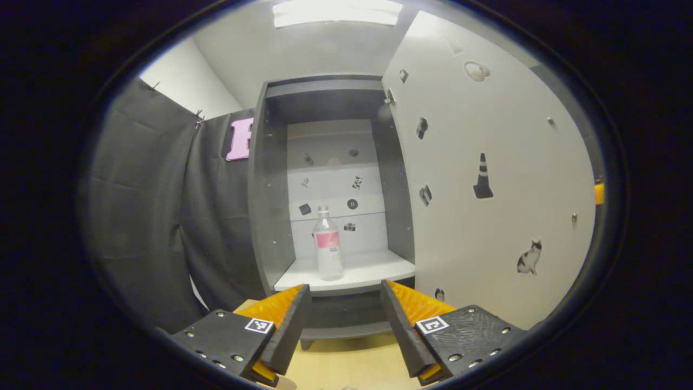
closer one? the cabinet located at <270, 216> / point <451, 227>
Point <451, 227>.
I'd like the distance from the camera to point <342, 130>. In centimetres, please.
23.0 centimetres.
what's the real distance point <416, 228> to the white shelf located at <373, 268>
In centimetres, please.
6.1 centimetres.
From where the camera is, is point <416, 228> the more distant one compared to the white shelf located at <373, 268>?
No.
Not the pixel distance, the real one: how far is point <371, 271> from the cabinet located at <270, 216>, in centimetres?
10.4 centimetres.
Now determine: point <410, 180> or point <372, 69>, which is farther from the camera?
Point <372, 69>.
Out of point <371, 271> and point <234, 309>, which is closer in?
Point <371, 271>.
Point <372, 69> and point <451, 227>: distance, in centimetres?
81.7 centimetres.
